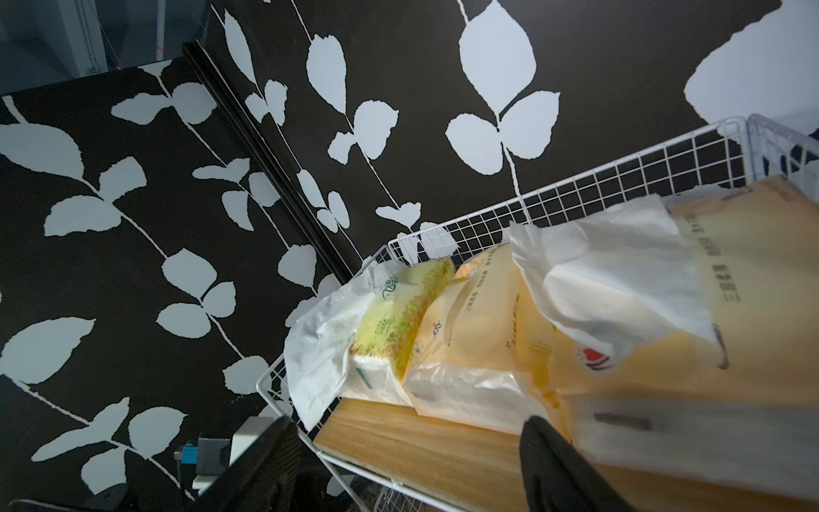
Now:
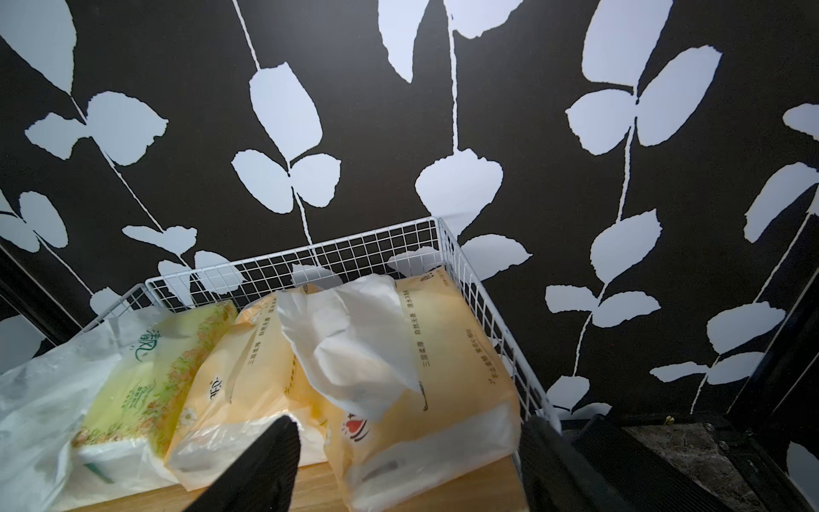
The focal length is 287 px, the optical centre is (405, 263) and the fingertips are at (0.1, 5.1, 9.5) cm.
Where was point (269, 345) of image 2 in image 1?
[486, 295]
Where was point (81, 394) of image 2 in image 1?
[354, 317]
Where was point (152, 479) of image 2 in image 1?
[394, 395]
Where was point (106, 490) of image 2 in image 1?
[368, 392]
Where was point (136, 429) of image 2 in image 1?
[382, 351]
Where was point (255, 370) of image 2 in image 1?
[472, 318]
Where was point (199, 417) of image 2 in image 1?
[424, 351]
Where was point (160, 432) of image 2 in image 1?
[398, 358]
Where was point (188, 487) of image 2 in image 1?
[418, 411]
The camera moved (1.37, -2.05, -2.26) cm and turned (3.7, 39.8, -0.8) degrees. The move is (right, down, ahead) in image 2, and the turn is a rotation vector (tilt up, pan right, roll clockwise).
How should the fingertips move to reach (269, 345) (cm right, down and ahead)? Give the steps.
In image 1: (486, 295)
Lens distortion: small, but non-square pixels can throw off triangulation
Estimated depth: about 18.3 cm
Right of the camera: about -8.7 cm
Down from the camera: about 4.9 cm
From the fingertips = (right, down, depth) - fingertips = (-8.7, 4.9, 18.3) - (0.1, 5.1, 9.5) = (-8.8, -0.2, 8.8) cm
Between the fingers? no
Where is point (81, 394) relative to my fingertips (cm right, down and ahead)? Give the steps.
In image 1: (354, 317)
Lens distortion: small, but non-square pixels can throw off triangulation
Estimated depth: about 17.4 cm
Right of the camera: about -19.7 cm
Down from the camera: about 7.4 cm
From the fingertips = (right, down, depth) - fingertips = (-19.7, 7.4, 17.4) - (0.1, 5.1, 9.5) = (-19.8, 2.3, 7.9) cm
Between the fingers? no
